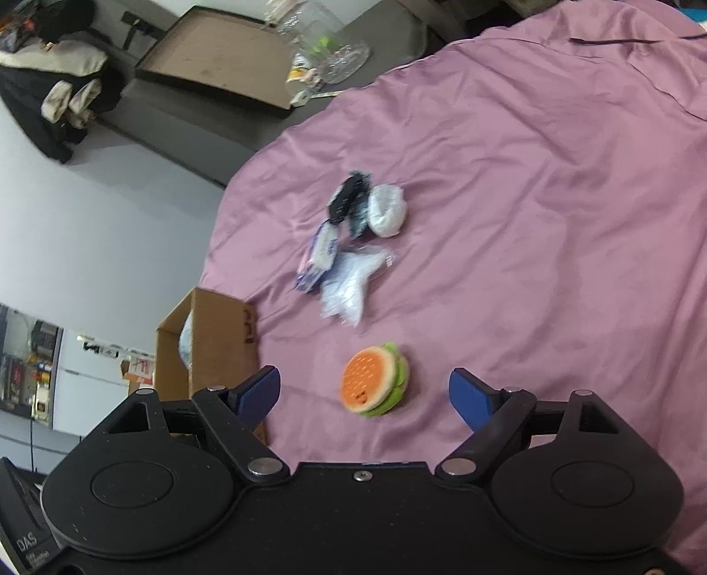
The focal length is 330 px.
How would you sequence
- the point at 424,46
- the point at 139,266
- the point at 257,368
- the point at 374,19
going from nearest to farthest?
the point at 257,368, the point at 424,46, the point at 374,19, the point at 139,266

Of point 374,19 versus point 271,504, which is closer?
point 271,504

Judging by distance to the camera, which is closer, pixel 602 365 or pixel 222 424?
pixel 222 424

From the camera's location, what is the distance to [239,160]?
1.40 meters

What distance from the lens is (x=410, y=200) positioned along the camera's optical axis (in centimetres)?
30.6

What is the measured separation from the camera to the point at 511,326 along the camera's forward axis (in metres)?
0.21

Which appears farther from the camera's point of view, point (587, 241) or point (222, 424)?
point (587, 241)

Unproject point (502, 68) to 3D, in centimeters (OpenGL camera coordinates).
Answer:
(14.5, 23.3, -26.4)

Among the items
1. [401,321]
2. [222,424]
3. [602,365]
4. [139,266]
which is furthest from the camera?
[139,266]

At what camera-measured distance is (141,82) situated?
0.52m

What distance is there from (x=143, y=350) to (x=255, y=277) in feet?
3.87

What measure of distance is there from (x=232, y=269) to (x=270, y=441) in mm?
290

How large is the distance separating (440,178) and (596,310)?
0.599ft

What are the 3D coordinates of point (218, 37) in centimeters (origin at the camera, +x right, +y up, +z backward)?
(-39.5, 69.5, -63.4)

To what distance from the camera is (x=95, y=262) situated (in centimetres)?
108.4

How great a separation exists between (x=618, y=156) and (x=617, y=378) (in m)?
0.17

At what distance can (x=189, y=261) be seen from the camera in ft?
4.78

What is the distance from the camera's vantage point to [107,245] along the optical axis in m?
1.13

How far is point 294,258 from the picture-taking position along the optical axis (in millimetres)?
391

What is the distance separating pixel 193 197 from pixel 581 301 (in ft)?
5.64

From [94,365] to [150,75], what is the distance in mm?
2289

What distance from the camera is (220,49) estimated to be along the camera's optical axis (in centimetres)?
63.2

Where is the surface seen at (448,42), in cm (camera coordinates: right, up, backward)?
(17.7, 51.9, -52.4)
